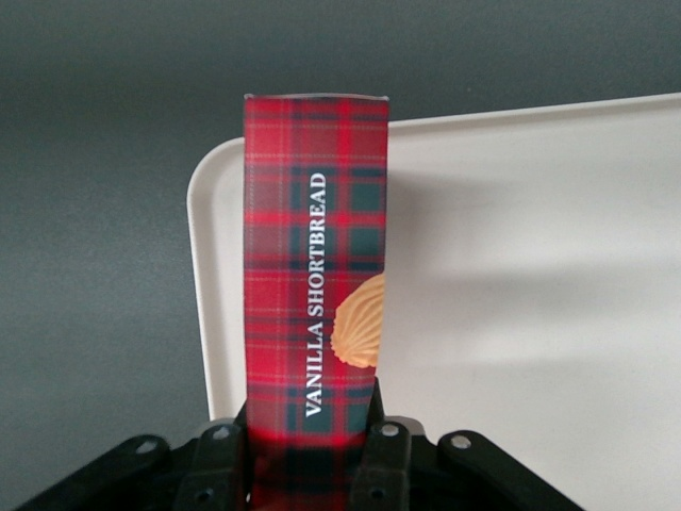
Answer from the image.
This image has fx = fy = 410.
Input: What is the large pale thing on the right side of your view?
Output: An off-white tray
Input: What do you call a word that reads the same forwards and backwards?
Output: A word that reads the same in both directions is called a palindrome.
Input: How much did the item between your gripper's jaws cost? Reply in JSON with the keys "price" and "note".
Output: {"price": null, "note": "The price can't be told from the photo."}
Input: Which sits further from the lens, the box @ (314, 267) or the tray @ (532, 320)? Format: JSON
Output: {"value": "tray"}
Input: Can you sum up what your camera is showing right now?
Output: A red tartan box of vanilla shortbread stands upright between black gripper jaws, with a pale tray on a dark grey surface behind it.
